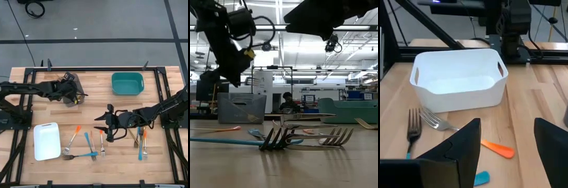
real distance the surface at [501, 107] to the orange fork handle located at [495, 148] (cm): 11
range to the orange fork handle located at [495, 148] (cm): 30
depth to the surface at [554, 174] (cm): 8
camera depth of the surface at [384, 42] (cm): 50
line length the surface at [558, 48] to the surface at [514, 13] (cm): 27
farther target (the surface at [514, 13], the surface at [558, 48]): surface at [558, 48]
